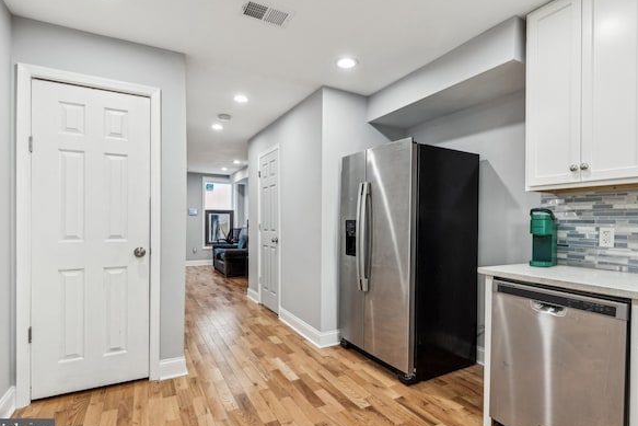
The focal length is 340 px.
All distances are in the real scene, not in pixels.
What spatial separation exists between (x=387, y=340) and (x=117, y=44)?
9.86 feet

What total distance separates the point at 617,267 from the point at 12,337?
3794 mm

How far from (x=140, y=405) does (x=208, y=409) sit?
45cm

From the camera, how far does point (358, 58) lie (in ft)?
9.02

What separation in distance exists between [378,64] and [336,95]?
0.66 meters

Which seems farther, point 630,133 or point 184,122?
point 184,122

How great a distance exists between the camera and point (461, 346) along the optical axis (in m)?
2.77

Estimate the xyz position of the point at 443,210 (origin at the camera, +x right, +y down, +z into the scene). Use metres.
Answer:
(1.00, -0.02, 2.67)

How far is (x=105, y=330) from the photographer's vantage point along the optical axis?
8.05 feet

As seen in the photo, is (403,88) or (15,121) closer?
(15,121)

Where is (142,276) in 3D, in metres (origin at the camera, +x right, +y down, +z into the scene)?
(-1.30, 0.47, 2.56)

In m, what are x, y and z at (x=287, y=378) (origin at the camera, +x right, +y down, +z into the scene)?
(-0.24, 1.28, 2.64)

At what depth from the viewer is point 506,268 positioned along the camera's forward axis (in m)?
2.04

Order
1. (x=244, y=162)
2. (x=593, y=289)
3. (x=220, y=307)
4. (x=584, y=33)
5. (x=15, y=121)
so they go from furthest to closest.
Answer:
(x=244, y=162), (x=220, y=307), (x=15, y=121), (x=584, y=33), (x=593, y=289)

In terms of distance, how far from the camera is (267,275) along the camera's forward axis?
470 centimetres

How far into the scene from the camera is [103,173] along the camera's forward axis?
96.3 inches

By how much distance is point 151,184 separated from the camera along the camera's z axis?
8.45ft

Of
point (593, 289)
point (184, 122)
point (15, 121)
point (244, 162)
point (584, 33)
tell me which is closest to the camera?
point (593, 289)

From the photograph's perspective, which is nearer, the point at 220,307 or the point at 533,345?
the point at 533,345

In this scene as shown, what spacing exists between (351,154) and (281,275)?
6.03 feet

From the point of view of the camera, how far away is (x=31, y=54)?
7.42 ft

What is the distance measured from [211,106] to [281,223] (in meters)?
1.63

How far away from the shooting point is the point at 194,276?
25.0ft
